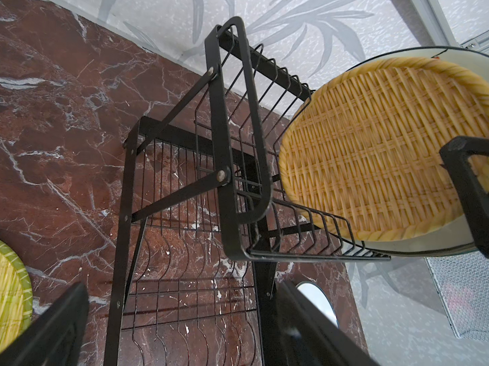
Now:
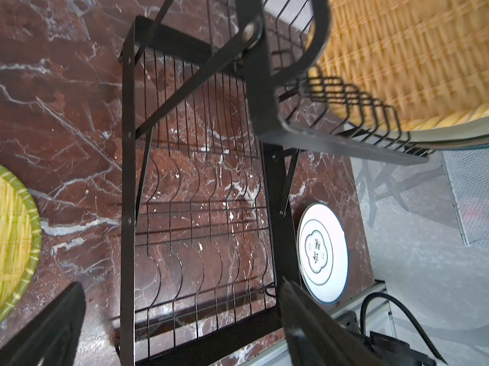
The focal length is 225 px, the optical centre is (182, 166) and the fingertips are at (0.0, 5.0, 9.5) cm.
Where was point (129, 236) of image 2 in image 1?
[116, 320]
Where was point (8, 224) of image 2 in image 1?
[2, 303]
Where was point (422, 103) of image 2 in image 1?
[369, 217]
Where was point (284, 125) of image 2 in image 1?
[246, 254]
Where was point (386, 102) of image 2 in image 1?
[341, 212]
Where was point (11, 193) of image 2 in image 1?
[10, 272]
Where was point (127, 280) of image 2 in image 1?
out of view
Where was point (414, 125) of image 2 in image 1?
[363, 236]
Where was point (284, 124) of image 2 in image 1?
[245, 253]
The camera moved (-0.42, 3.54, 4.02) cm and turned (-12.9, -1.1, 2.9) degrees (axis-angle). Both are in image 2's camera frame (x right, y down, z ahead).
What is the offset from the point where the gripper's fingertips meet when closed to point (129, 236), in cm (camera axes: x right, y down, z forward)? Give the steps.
Match in image 1: (116, 320)
Lens distortion: small, but non-square pixels can throw off triangulation
Depth by eye ≈ 24.7 cm
Right of the camera ≈ -5.9 cm
Down from the camera ≈ 7.2 cm
From the fingertips = (right, down, depth) - fingertips = (-5.9, 7.2, 24.7) - (0.0, 5.0, 9.5) = (-5.9, 2.2, 15.2) cm
Between the fingers? no
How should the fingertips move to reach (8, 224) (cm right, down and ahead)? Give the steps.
Match in image 1: (2, 303)
Lens distortion: small, but non-square pixels can throw off triangulation
Depth by eye ≈ 23.6 cm
Right of the camera ≈ -18.3 cm
Down from the camera ≈ 5.6 cm
From the fingertips = (right, down, depth) - fingertips = (-18.3, 5.6, 23.6) - (0.0, 5.0, 9.5) = (-18.3, 0.6, 14.1) cm
Between the fingers? no
